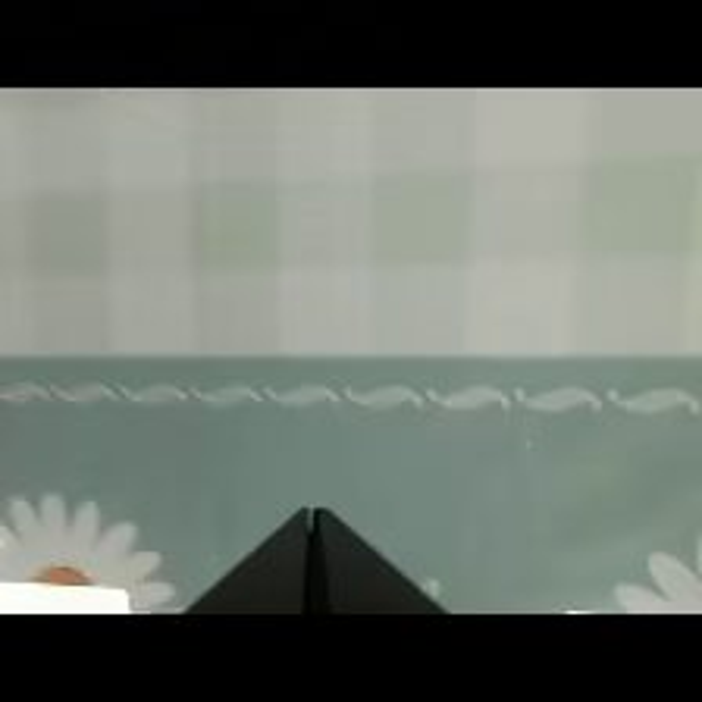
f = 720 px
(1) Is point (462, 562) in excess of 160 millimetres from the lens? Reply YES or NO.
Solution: YES
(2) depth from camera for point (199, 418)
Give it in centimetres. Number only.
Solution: 33.6
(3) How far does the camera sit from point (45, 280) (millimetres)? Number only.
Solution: 338
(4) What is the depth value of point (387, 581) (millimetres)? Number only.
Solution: 144
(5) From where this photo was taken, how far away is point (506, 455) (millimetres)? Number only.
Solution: 306
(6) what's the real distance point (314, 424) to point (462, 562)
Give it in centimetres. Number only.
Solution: 9.1
